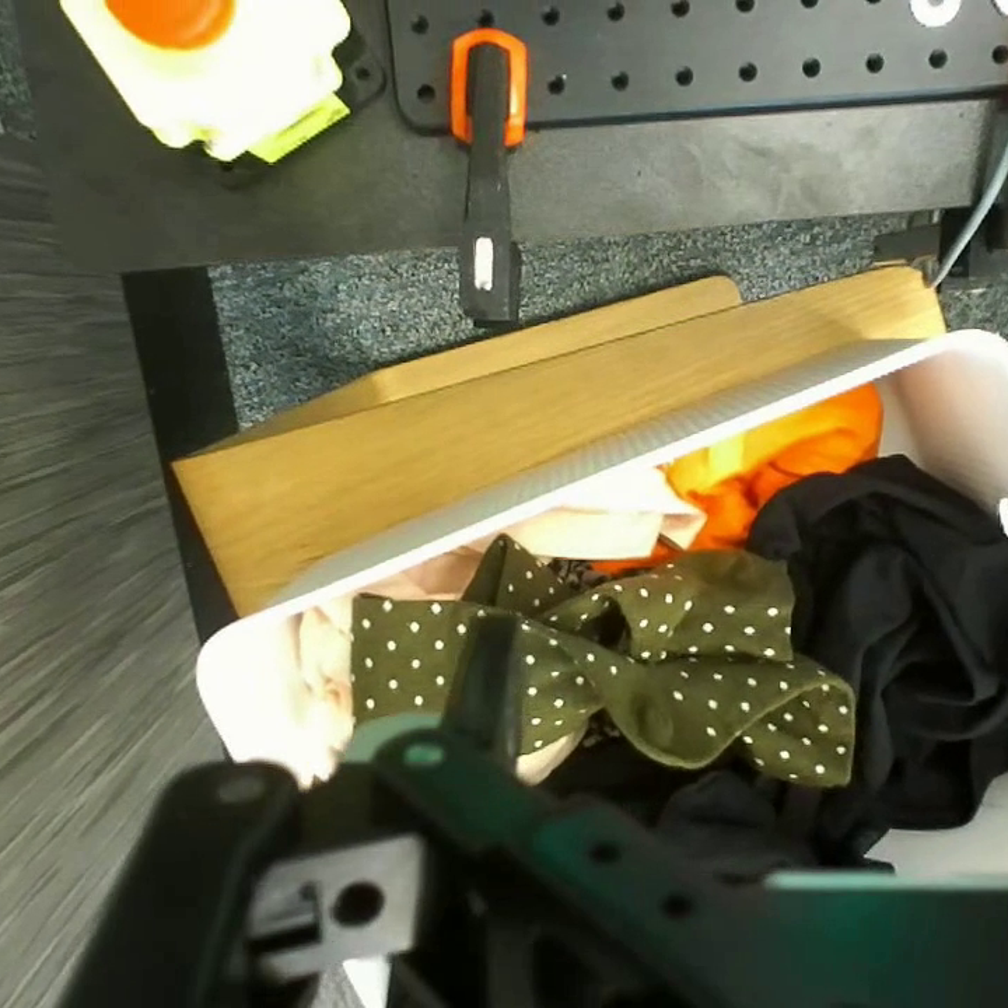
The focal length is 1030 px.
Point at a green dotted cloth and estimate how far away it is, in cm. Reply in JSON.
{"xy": [660, 648], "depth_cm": 48.9}
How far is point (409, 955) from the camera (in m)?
0.11
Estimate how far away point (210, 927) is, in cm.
8.7
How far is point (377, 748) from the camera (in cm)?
11.6
